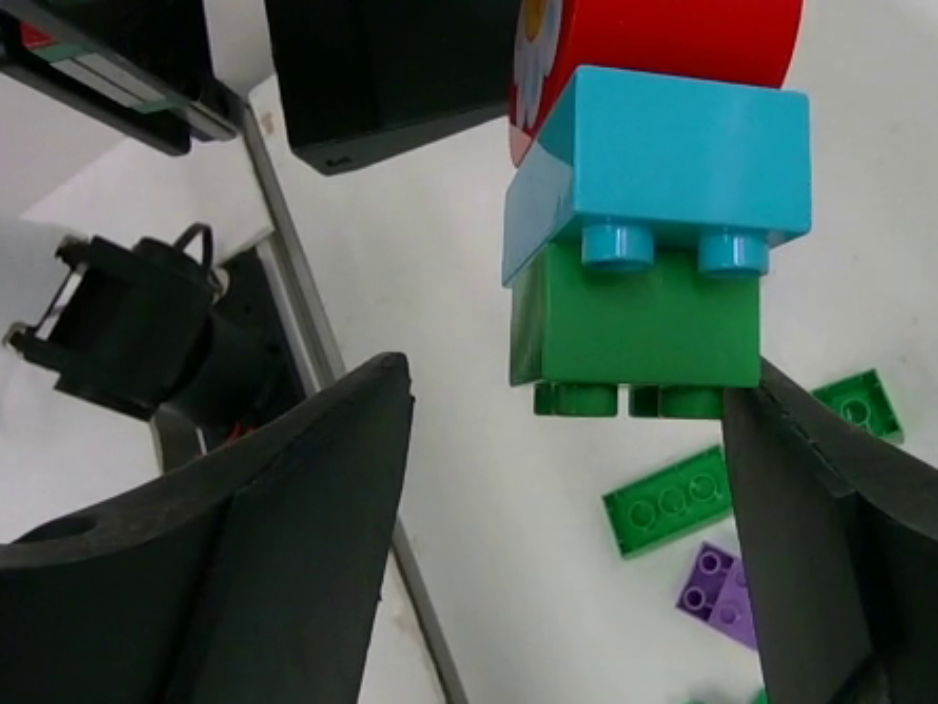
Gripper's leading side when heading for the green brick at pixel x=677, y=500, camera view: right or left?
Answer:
right
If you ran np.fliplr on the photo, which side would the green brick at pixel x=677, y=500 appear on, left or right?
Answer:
left
